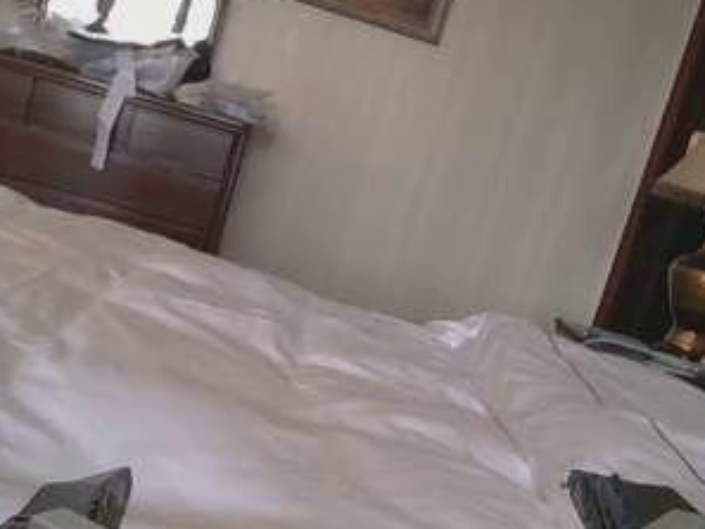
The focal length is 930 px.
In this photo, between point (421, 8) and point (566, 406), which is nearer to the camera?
point (566, 406)

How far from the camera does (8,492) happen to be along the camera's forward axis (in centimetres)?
61.9

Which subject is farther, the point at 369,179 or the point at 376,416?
the point at 369,179

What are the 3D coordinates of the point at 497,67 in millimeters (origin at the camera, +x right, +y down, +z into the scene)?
(579, -794, 3774)

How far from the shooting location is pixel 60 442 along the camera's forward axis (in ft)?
2.425

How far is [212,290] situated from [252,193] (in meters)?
2.268

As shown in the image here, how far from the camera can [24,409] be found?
775 millimetres

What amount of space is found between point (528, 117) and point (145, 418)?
10.535 ft

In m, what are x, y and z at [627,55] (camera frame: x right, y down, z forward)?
(1.106, -0.843, 3.797)

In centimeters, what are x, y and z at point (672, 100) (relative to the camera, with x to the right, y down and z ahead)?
(128.2, -65.8, 378.6)

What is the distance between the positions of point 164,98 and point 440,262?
1.331 meters

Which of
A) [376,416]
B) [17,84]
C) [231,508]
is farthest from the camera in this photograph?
[17,84]

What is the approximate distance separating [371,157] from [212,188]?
786 millimetres

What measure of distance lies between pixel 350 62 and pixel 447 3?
0.449 metres

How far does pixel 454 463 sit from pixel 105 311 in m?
0.493

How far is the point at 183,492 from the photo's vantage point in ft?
2.345

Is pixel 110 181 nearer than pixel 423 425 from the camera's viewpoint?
No

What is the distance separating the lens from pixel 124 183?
3.256 m

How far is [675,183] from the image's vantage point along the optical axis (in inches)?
101.59

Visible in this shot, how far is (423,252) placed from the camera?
3.865 metres

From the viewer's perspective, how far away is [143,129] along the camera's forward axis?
10.596 feet

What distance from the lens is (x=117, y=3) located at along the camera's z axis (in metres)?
3.593

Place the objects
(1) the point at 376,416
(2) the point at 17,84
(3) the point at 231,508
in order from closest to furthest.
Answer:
(3) the point at 231,508 < (1) the point at 376,416 < (2) the point at 17,84
